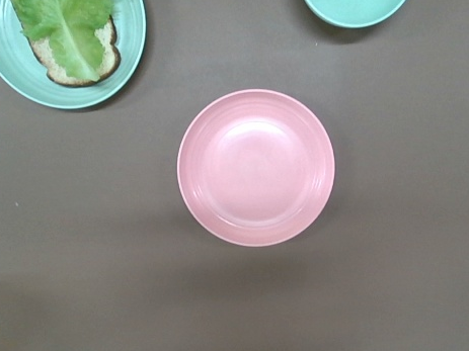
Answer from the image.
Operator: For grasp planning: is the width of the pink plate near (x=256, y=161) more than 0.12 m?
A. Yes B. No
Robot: A.
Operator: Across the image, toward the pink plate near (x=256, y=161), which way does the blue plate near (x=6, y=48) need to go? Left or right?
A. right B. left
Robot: A.
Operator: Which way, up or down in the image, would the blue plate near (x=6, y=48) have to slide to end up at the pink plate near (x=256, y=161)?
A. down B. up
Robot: A.
